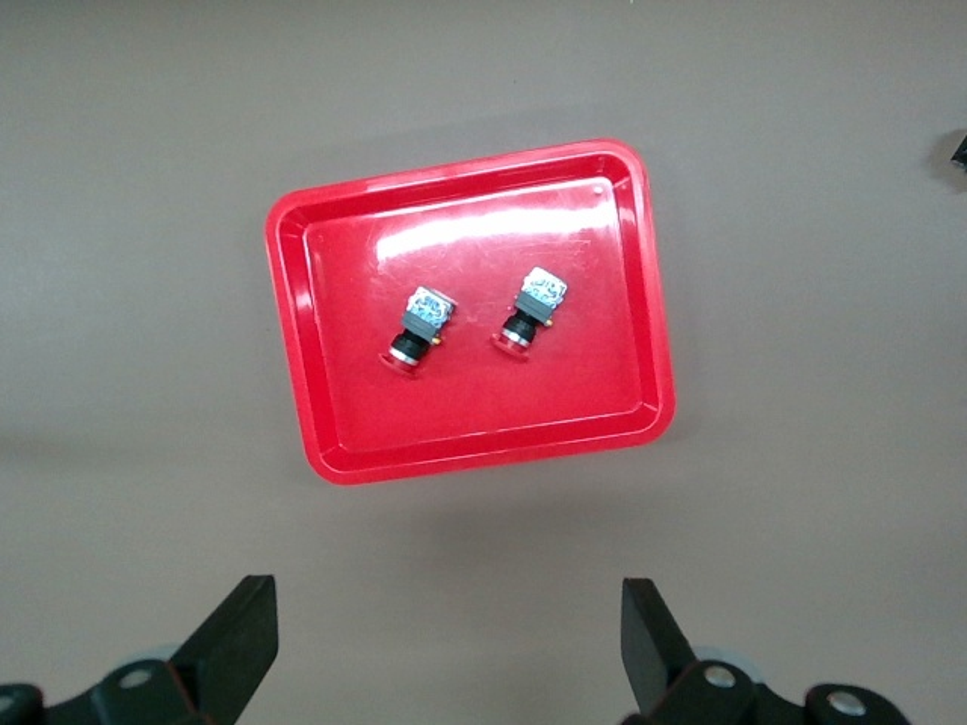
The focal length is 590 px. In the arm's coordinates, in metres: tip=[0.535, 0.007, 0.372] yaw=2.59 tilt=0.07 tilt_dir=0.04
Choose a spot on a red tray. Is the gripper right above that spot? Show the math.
Red tray: pixel (484, 416)
Spot straight below the gripper: (502, 383)
Offset right in the picture: about -0.017 m
Offset up in the picture: about -0.031 m
Picture right, in the arm's axes = (cos(yaw), sin(yaw)) = (cos(2.59), sin(2.59)) = (-0.852, 0.524)
Picture up, in the arm's axes = (-sin(yaw), cos(yaw)) = (-0.524, -0.852)
Move = offset right * picture right + offset up * picture up = -0.017 * (-0.852, 0.524) + (-0.031) * (-0.524, -0.852) = (0.031, 0.018) m
New position = tip + move = (0.535, 0.007) + (0.031, 0.018) = (0.566, 0.025) m
Distance to move = sqrt(0.031^2 + 0.018^2) = 0.036 m
Lined up (within 0.02 m)? 0.036 >= 0.02, so no
